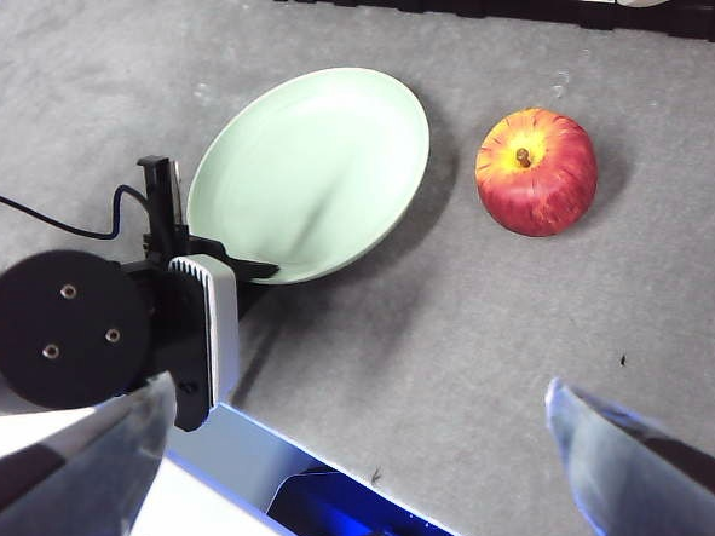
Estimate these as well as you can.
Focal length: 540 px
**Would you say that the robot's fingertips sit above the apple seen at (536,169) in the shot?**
no

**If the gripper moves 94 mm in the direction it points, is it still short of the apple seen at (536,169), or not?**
yes

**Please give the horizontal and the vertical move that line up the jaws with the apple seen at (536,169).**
97 mm right, 23 mm up

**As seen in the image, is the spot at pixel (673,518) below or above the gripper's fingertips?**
below

